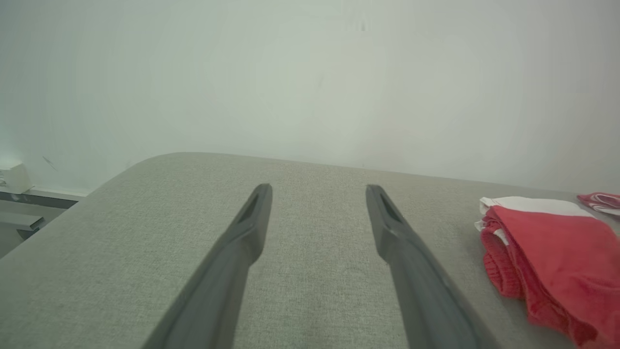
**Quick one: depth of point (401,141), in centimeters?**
About 59.6 cm.

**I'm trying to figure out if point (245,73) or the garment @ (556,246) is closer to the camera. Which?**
The garment @ (556,246) is closer.

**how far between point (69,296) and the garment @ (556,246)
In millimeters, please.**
Best guess: 444 mm.

